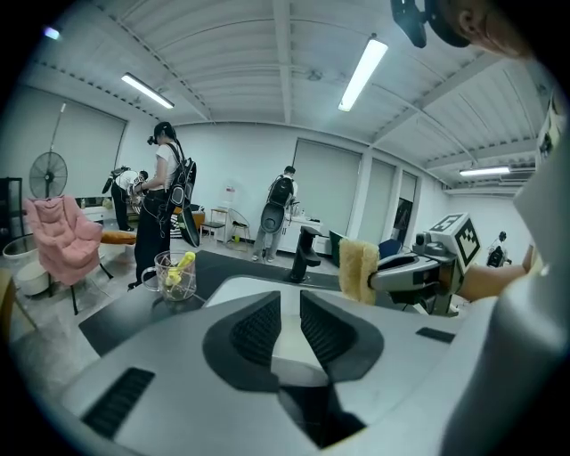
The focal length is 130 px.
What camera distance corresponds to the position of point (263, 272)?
45.5cm

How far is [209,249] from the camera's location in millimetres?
2179

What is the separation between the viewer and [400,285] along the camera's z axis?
13.2 centimetres

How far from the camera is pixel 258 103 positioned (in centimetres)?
206.6

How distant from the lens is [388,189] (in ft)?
9.252

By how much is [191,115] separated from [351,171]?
411.1 cm

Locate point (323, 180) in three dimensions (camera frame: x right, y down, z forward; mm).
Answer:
(809, -1045, 2905)

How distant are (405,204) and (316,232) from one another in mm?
4006

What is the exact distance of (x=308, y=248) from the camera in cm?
41.7

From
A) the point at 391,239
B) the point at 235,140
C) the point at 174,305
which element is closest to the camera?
the point at 174,305

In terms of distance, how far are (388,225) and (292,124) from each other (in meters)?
3.212

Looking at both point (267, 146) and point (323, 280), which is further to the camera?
point (267, 146)

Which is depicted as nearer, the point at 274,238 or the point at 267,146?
the point at 274,238

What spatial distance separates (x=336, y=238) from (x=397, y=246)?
1.063 metres

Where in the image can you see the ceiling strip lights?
(362, 73)

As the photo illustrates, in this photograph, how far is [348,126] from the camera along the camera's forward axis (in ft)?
7.608

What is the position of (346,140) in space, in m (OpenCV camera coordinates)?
(1.322, -1.969, 2.626)

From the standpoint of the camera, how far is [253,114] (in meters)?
2.391
